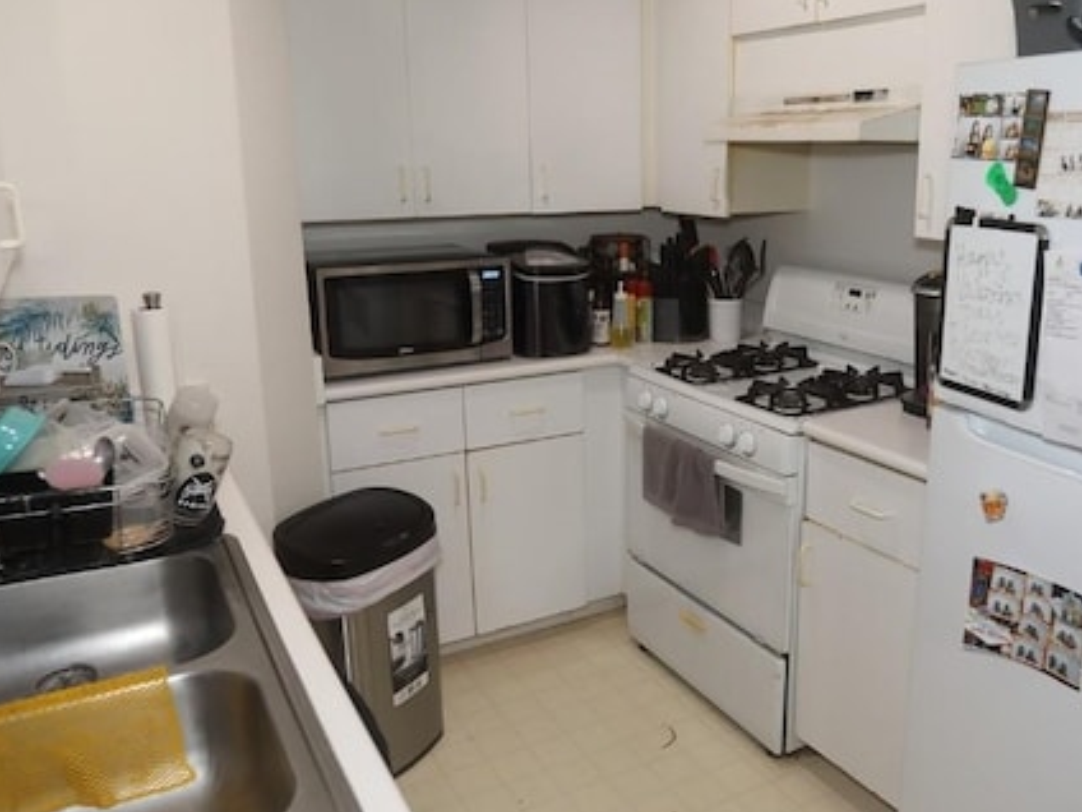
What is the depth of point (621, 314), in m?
3.21
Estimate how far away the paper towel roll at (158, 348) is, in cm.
194.3
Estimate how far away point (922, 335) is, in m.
2.42
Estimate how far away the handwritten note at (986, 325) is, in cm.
158.0
